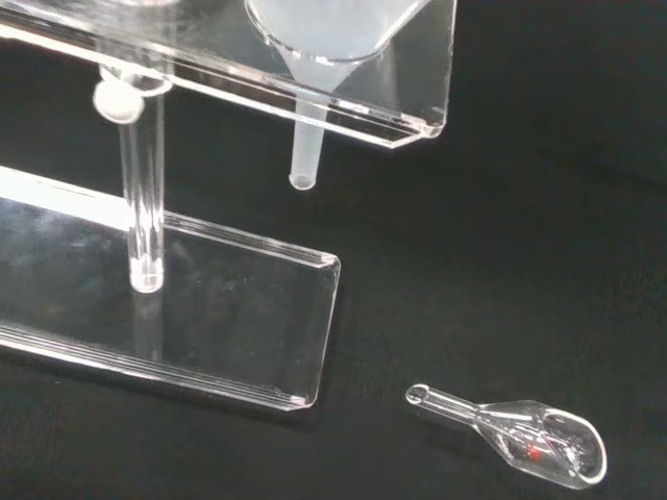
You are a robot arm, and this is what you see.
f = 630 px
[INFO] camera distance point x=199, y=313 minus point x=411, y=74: 5.9 inches
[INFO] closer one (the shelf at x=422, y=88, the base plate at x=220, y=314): The shelf
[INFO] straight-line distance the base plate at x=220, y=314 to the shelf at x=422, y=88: 7.6 inches
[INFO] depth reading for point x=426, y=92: 7.2 inches
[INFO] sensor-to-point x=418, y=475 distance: 12.4 inches
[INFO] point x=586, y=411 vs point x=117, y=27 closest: Point x=117, y=27
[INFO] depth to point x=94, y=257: 13.3 inches
